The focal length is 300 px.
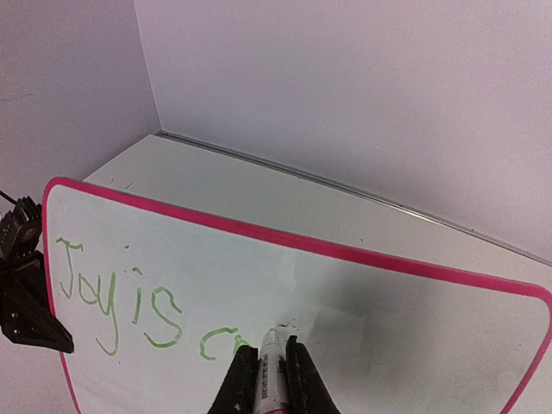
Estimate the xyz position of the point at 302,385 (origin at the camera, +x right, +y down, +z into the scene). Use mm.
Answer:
(9, 46, 69)

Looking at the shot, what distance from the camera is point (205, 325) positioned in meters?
0.160

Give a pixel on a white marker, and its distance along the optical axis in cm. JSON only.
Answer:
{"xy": [272, 375], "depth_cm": 7.6}

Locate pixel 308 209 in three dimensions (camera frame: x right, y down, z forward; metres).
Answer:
(0.069, -0.001, 0.522)

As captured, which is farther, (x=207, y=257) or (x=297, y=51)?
(x=297, y=51)

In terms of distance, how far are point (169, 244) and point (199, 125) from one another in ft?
2.092

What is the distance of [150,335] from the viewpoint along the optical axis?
173 millimetres

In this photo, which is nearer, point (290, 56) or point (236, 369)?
point (236, 369)

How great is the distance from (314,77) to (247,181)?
240 mm

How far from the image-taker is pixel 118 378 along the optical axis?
191 mm

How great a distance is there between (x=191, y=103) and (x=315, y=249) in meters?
0.674

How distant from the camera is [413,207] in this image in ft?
1.733

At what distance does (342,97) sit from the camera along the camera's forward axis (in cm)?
48.3

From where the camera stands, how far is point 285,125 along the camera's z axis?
589 mm

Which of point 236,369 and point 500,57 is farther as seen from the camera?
point 500,57

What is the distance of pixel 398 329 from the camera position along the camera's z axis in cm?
13.1

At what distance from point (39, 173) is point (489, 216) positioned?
3.117 ft

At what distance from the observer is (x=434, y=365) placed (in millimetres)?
127
